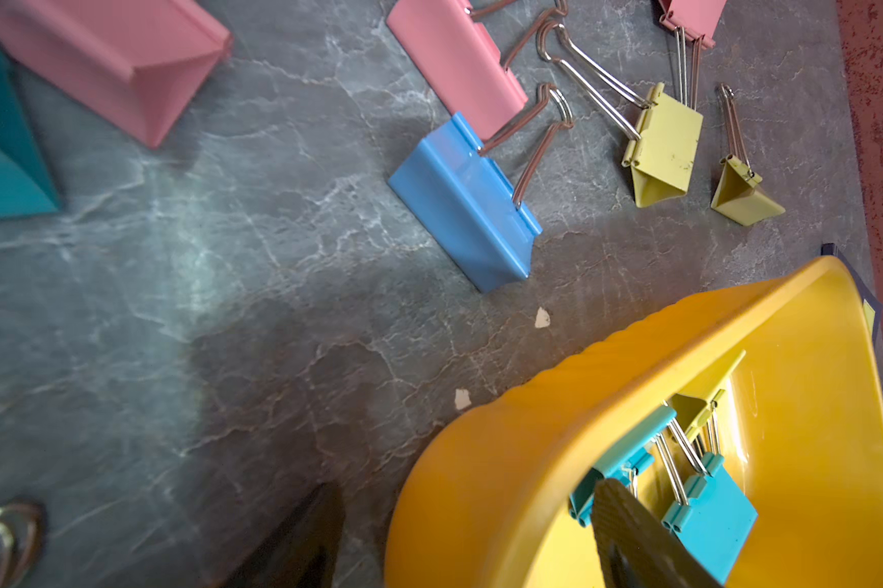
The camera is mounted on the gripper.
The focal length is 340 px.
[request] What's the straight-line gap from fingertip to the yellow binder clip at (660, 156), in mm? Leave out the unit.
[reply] 173
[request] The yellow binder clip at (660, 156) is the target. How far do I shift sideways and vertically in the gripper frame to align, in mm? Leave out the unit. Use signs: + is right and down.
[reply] [97, -72]
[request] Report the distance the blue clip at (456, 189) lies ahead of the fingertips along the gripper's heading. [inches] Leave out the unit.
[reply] 1.7
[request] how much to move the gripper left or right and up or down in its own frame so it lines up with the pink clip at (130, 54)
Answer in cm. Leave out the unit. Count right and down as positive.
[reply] [-6.5, -9.8]
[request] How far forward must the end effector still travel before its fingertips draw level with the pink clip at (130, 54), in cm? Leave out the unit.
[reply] 1.7
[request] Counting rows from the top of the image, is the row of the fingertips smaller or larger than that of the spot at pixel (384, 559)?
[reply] smaller
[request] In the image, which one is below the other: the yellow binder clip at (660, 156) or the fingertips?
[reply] the fingertips
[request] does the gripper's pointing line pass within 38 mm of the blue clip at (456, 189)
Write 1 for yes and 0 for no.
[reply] 0
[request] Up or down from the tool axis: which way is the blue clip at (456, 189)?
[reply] up
